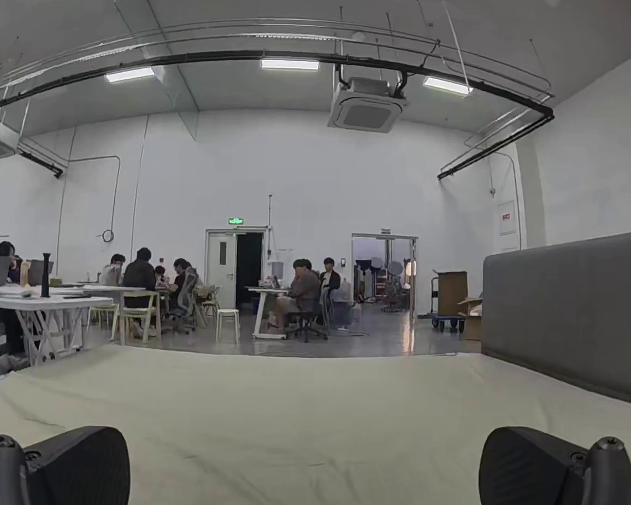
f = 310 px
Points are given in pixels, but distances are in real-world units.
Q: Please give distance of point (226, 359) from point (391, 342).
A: roughly 3.68 metres
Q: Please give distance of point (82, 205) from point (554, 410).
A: roughly 9.32 metres
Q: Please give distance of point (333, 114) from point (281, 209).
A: roughly 3.33 metres
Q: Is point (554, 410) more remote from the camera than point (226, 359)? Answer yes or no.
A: no
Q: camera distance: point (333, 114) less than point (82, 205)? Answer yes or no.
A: yes
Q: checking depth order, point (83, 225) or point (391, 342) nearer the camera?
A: point (391, 342)
